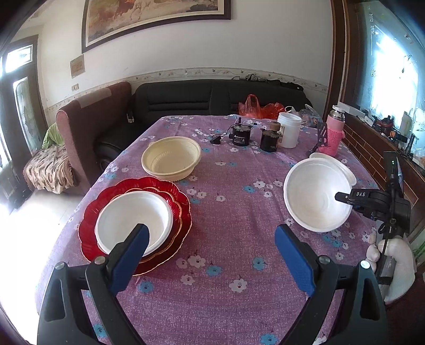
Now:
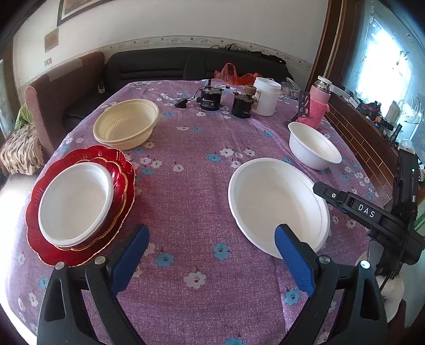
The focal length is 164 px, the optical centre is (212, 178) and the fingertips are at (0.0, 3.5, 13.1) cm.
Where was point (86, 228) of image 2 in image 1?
[149, 245]
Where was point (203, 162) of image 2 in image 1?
[241, 193]
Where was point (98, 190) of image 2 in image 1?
[155, 215]
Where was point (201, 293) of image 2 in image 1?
[243, 296]
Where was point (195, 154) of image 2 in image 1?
[233, 187]
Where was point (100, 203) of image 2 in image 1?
[159, 226]
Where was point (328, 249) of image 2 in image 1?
[344, 260]
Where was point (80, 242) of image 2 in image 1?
[143, 256]
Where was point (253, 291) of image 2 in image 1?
[283, 294]
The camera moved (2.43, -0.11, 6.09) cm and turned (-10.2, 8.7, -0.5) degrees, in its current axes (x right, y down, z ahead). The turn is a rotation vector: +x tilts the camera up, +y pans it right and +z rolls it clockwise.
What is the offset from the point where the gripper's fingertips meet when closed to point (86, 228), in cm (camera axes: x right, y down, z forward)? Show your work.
In image 1: (149, 245)
Lens distortion: too large to triangulate
Depth by eye ≈ 17.0 cm
Right of the camera ≈ -17.5 cm
Down from the camera ≈ 6.8 cm
Offset = (right, down, depth) - fingertips = (-17.5, 6.8, 17.0) - (0.0, 3.5, 13.1) = (-17.5, 3.3, 3.9) cm
If I closed now, would that point be between the fingertips? no
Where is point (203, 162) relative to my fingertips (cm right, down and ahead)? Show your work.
In image 1: (241, 193)
Lens distortion: small
With the camera's turn undone = (241, 193) rotated by (10.2, -8.7, 0.5) degrees = (216, 164)
Disparity in x = 216 - 203 = 13 px
Pixels from centre = 216 - 212 = 4 px
Depth = (focal length × move right - pixels from centre × move ahead) / disparity = (164 × 2.43 - 4 × 6.09) / 13 = (398.52 - 24.36) / 13 = 374.16 / 13 = 28.8 cm
Right of the camera ≈ -1.5 cm
Down from the camera ≈ -3.0 cm
Offset = (right, down, depth) - fingertips = (-1.5, -3.0, 28.8) - (0.0, 3.5, 13.1) = (-1.5, -6.5, 15.7) cm
If I closed now, would that point be between the fingertips? no
